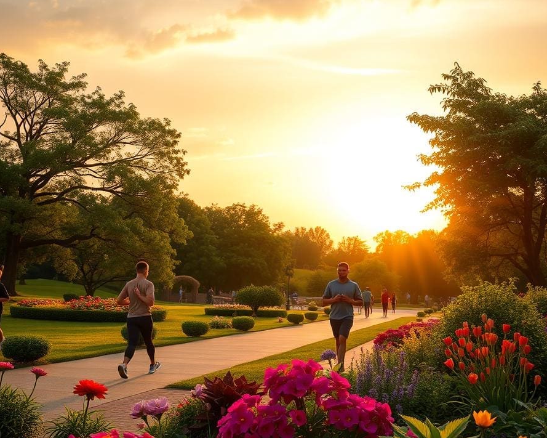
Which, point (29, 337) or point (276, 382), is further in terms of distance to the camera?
point (29, 337)

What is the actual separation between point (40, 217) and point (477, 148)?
1053 inches

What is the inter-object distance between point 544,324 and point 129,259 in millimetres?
30348

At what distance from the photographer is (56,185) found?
37.3 meters

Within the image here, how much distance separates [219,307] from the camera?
36335 millimetres

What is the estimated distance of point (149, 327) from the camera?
10.4 m

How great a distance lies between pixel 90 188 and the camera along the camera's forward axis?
36.6m

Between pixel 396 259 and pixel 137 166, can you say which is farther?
pixel 396 259

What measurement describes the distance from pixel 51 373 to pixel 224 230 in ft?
226

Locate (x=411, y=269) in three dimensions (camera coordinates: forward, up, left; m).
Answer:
(76.25, -6.82, -18.72)

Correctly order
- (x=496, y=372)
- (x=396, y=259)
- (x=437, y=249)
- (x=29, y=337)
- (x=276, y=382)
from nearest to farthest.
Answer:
(x=276, y=382), (x=496, y=372), (x=29, y=337), (x=437, y=249), (x=396, y=259)

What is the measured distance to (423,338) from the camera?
30.4ft

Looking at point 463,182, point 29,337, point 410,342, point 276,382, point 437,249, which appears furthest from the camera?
point 437,249

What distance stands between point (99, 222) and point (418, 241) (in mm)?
54498

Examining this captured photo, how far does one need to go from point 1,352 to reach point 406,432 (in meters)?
12.7

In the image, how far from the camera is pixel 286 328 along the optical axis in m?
25.5

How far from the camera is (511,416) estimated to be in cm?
498

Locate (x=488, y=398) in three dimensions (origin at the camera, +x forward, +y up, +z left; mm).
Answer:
(5563, -1770, -2121)

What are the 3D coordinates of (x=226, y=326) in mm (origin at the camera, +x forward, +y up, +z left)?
(24004, -4584, 1991)

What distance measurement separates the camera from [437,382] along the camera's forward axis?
262 inches

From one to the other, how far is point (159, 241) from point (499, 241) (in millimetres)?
20325

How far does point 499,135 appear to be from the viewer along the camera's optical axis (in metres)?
24.0

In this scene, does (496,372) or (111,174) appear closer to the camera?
(496,372)
